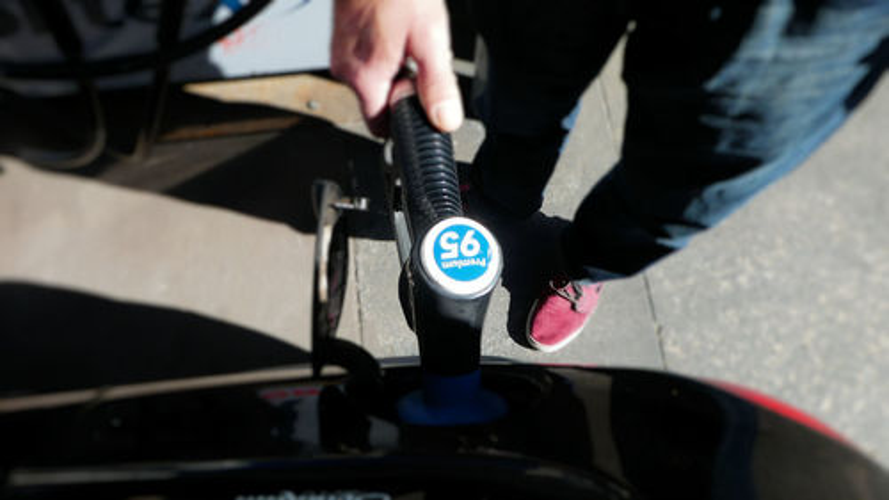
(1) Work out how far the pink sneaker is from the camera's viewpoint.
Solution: 115.2 centimeters
